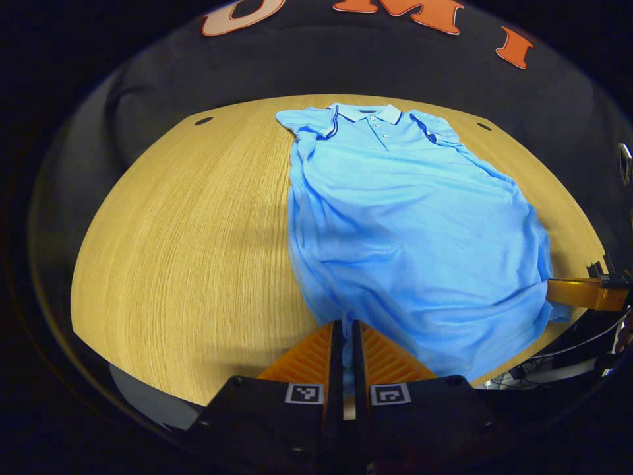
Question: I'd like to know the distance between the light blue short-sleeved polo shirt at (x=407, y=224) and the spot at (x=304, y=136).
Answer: ~8.4 inches

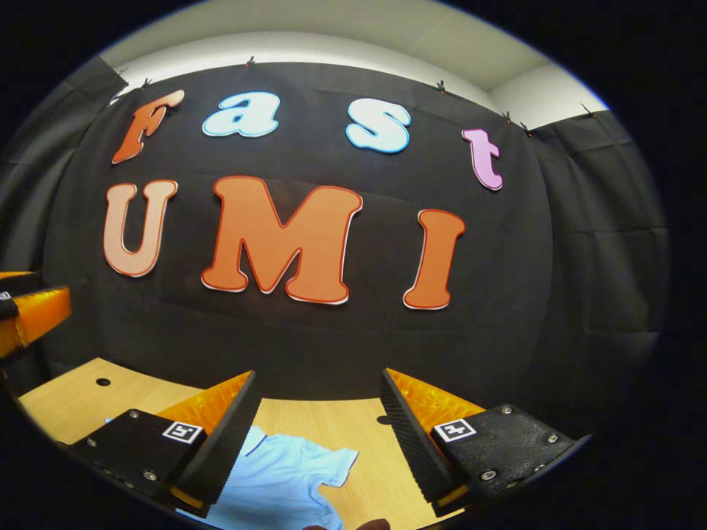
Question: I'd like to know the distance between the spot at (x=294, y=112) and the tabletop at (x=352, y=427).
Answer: ~36.9 inches

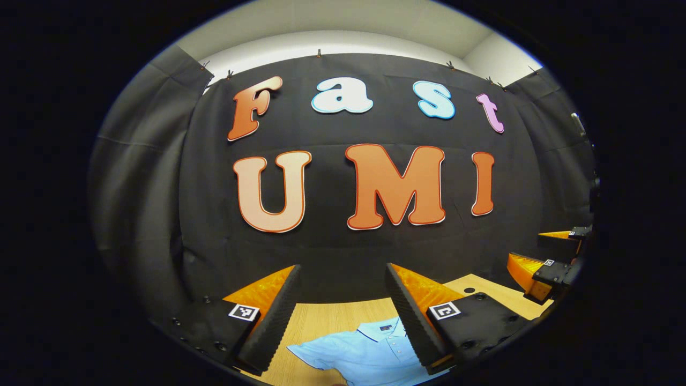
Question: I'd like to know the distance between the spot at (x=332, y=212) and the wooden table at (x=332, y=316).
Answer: ~17.6 inches

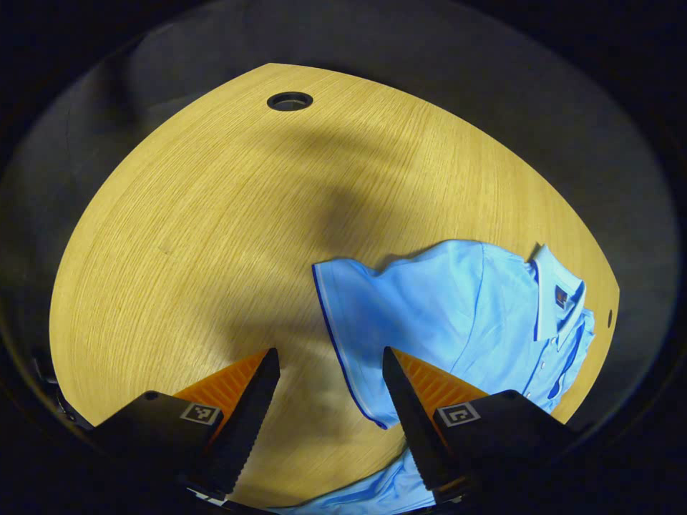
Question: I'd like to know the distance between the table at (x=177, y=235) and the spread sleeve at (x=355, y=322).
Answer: ~6.1 inches

